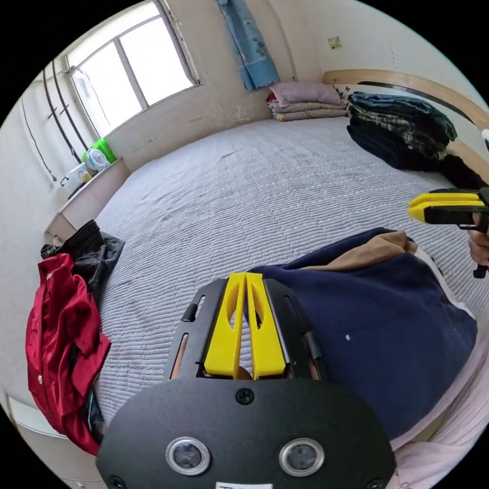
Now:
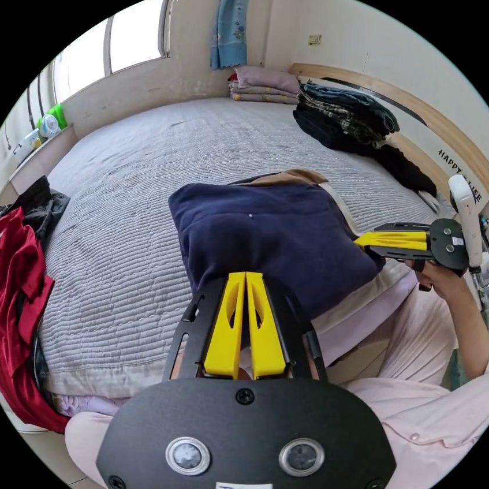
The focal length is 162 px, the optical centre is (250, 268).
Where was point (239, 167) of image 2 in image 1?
[311, 212]
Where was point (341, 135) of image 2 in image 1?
[406, 152]
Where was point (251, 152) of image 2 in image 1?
[319, 188]
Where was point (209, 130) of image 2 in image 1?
[264, 161]
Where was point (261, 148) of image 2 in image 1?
[329, 180]
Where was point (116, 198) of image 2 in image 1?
[172, 255]
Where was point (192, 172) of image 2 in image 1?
[257, 223]
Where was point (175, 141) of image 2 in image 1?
[230, 178]
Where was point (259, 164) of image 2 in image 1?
[333, 206]
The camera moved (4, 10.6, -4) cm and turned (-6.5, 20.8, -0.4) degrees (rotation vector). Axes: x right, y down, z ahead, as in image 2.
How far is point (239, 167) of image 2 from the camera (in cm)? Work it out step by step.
Same point in image 1: (311, 212)
Lens distortion: too large to triangulate
Depth ~ 37.3 cm
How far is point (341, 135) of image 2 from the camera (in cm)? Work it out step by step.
Same point in image 1: (406, 152)
Lens distortion: too large to triangulate
Depth ~ 47.9 cm
